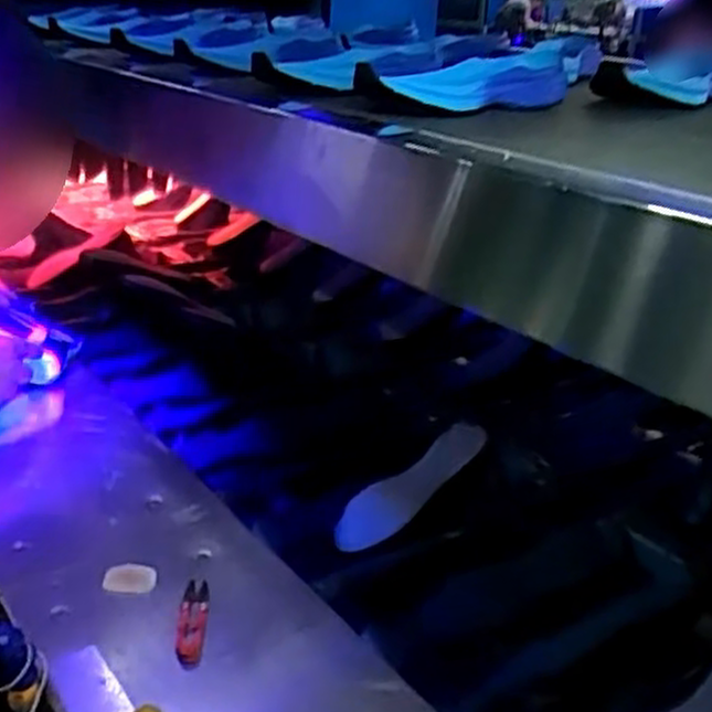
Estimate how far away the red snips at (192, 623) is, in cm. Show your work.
Opposite edges: (199, 580), (186, 667)
Physical size: about 7.6 cm
Size in the image = sqrt((199 - 186)^2 + (667 - 580)^2) = 88 px
Focal length: about 870 px
Depth = focal length * physical size / size in the image = 870 * 7.6 / 88 = 75.1 cm
